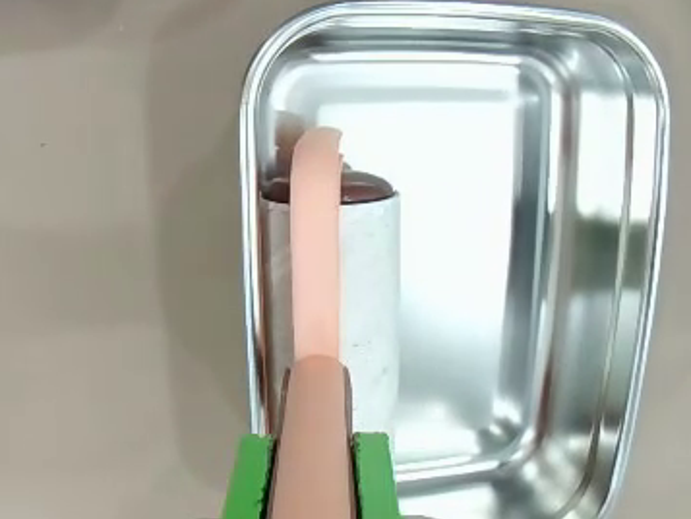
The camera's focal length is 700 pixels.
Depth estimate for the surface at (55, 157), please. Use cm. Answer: The depth is 22 cm.
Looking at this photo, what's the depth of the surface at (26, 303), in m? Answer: It's about 0.23 m away.
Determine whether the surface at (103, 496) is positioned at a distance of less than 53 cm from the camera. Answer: yep
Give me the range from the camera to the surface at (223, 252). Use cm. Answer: It's about 24 cm away.
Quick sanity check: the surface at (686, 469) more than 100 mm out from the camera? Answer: yep
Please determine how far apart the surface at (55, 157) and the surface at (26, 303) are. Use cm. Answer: roughly 5 cm
